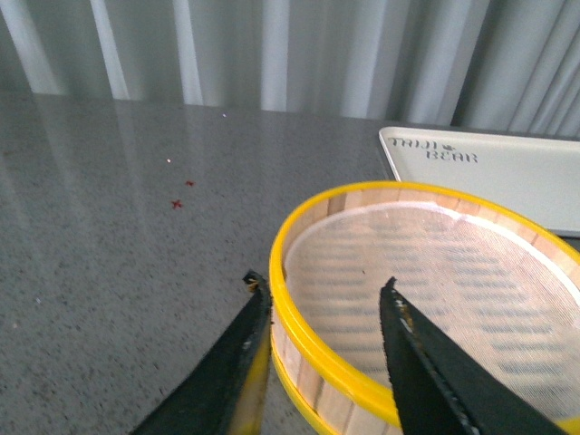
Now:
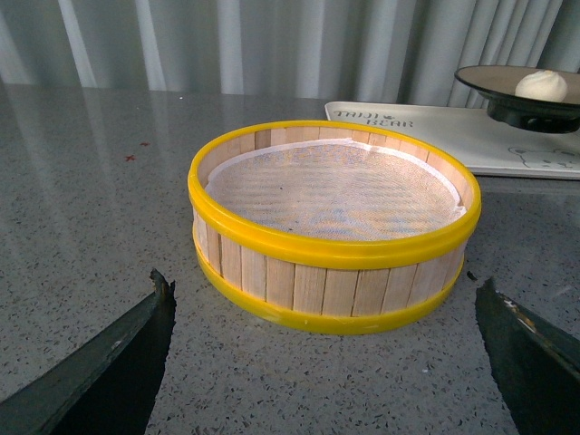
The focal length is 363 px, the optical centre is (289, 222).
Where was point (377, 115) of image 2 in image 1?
[436, 144]
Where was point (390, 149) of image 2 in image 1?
[483, 219]
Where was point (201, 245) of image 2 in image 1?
[287, 365]
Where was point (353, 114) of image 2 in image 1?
[410, 143]
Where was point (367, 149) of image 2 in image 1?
[454, 218]
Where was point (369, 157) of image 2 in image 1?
[456, 226]
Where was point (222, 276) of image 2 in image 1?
[316, 413]
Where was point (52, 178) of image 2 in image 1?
[95, 232]
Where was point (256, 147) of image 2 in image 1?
[328, 212]
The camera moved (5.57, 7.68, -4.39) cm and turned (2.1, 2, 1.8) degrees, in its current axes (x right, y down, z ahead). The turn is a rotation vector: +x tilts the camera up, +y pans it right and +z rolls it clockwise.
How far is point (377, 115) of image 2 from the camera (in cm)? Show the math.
In image 1: (436, 144)
Lens distortion: small
With the camera's turn undone = (436, 144) rotated by (-2.1, -2, -1.8) degrees = (418, 154)
Parallax in x = 418 − 377 = 41 px
Pixels from centre = 418 − 289 = 129 px
Depth = (focal length × move right − pixels from centre × move ahead) / parallax = (363 × 5.57 − 129 × (-4.39)) / 41 = (2021.91 − (-566.31)) / 41 = 2588.22 / 41 = 63.1 cm
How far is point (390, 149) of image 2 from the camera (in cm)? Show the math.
In image 1: (483, 219)
Lens distortion: small
With the camera's turn undone = (483, 219) rotated by (-2.1, -2, -1.8) degrees = (467, 226)
Parallax in x = 467 − 390 = 77 px
Pixels from centre = 467 − 289 = 178 px
Depth = (focal length × move right − pixels from centre × move ahead) / parallax = (363 × 5.57 − 178 × (-4.39)) / 77 = (2021.91 − (-781.42)) / 77 = 2803.33 / 77 = 36.4 cm
